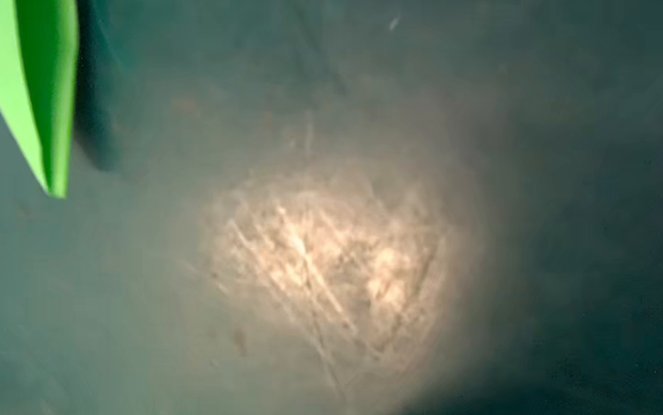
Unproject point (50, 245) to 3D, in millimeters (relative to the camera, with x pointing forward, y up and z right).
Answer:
(127, -8, -66)

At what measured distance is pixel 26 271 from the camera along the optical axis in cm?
13.3

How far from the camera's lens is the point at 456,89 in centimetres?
7.9

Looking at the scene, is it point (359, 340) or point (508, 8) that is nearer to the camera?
point (508, 8)

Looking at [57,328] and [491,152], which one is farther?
[57,328]

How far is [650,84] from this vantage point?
0.224ft

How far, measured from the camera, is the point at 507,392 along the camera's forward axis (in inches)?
3.39

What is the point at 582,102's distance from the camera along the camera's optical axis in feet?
0.237

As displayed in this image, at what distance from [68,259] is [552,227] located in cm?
10.6

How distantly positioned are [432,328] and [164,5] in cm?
7.3

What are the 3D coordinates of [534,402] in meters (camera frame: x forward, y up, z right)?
(0.085, -0.030, 0.034)

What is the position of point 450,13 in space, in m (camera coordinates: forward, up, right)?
(0.077, 0.027, 0.018)

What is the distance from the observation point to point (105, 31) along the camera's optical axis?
0.106m

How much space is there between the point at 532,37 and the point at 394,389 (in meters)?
0.060

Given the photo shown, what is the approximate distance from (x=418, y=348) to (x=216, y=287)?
4.3cm

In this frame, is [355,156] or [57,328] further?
[57,328]

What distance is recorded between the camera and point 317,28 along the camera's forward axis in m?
0.087

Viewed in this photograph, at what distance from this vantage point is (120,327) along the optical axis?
4.83 inches

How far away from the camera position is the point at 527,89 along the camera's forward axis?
7.5 cm

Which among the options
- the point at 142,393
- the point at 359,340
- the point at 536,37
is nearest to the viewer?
the point at 536,37

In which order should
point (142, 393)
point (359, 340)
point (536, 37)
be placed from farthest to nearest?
point (142, 393), point (359, 340), point (536, 37)

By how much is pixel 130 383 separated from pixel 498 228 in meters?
0.094
